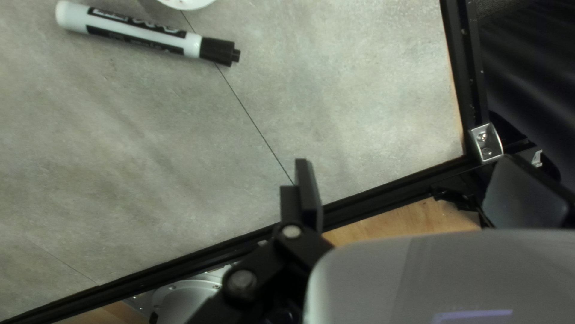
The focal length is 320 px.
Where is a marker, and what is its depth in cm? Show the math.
Pixel: (81, 18)
Edge pixels: (144, 46), (150, 22)
Apparent span = sqrt((150 - 144)^2 + (46 - 22)^2) = 25 px
Actual span ≈ 1.6 cm
Distance = focal length * actual span / apparent span = 320 * 1.6 / 25 = 20.5 cm
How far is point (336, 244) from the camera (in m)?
0.380
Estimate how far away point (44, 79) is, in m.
0.251
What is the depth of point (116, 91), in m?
0.258
